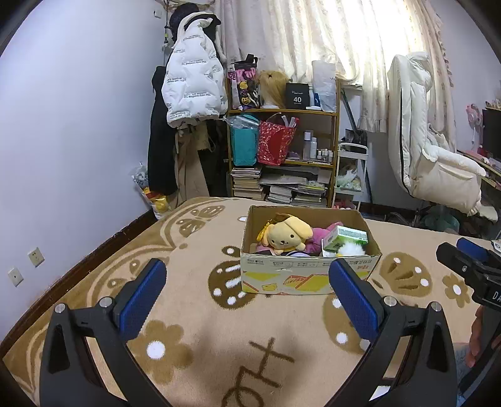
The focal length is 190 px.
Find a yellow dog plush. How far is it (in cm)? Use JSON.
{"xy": [287, 235], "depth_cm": 35.7}
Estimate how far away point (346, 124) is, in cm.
117.3
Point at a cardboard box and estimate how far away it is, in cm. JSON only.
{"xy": [265, 274], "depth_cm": 30.3}
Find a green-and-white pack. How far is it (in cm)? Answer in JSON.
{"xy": [341, 235], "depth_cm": 30.8}
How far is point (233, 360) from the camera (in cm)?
22.0
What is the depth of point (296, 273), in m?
0.295
